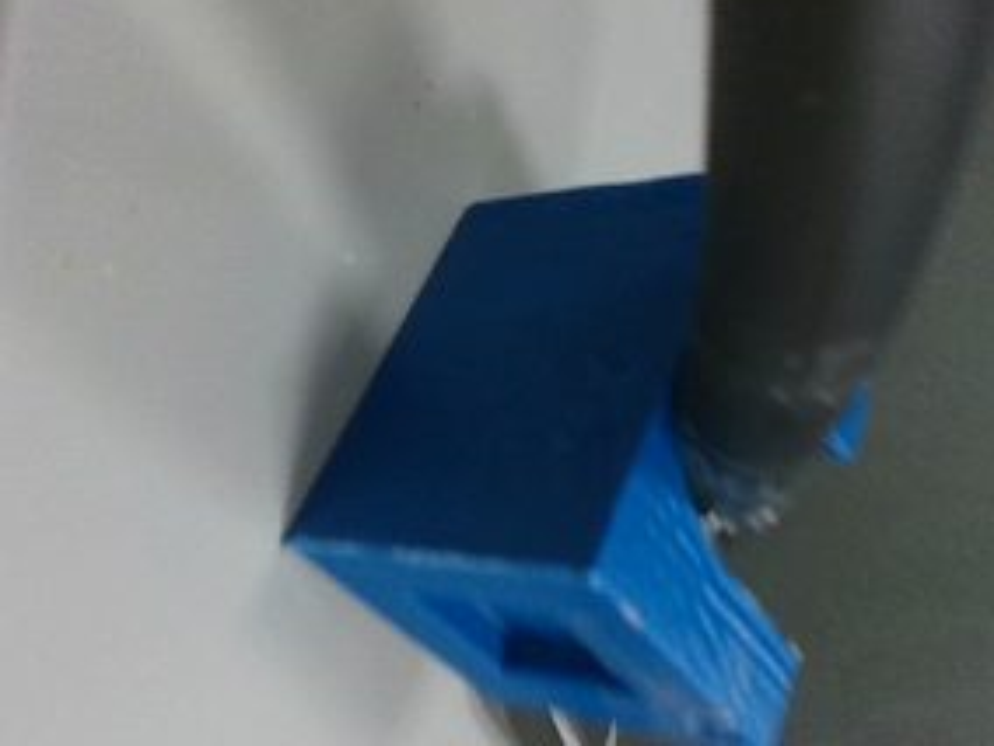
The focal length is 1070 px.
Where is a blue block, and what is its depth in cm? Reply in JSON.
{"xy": [498, 495], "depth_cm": 10.0}
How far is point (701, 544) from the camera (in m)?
0.102
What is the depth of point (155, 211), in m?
0.089
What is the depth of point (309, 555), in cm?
11.2
